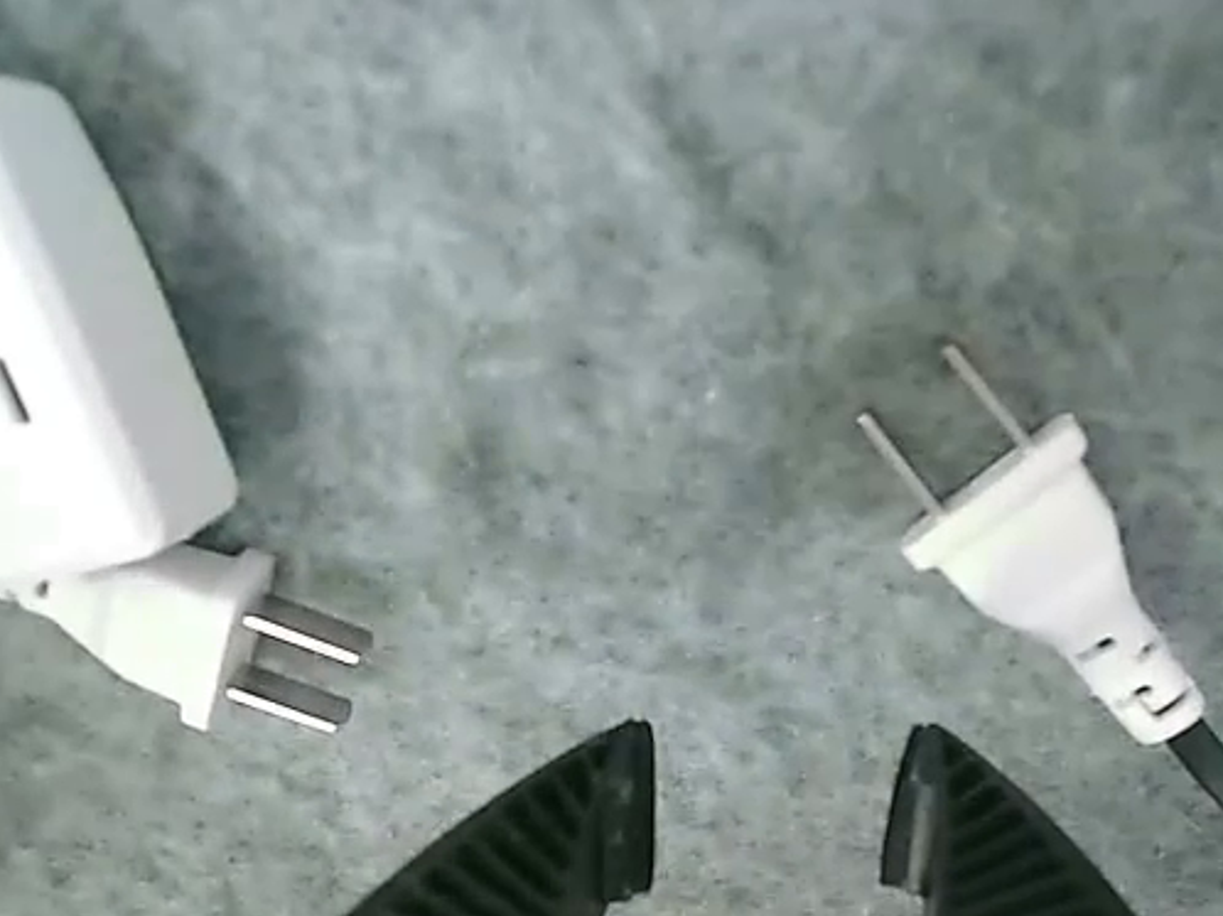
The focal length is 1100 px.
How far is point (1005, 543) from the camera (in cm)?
12.6
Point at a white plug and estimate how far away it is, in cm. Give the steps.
Location: (1025, 541)
Edge pixels: (955, 589), (1114, 517)
Size in the image = sqrt((1114 - 955)^2 + (589 - 517)^2) = 175 px
Physical size ≈ 2.0 cm
Distance from the camera = focal length * physical size / size in the image = 1100 * 2.0 / 175 = 12.6 cm
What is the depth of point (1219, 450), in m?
0.13
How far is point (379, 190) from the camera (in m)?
0.12
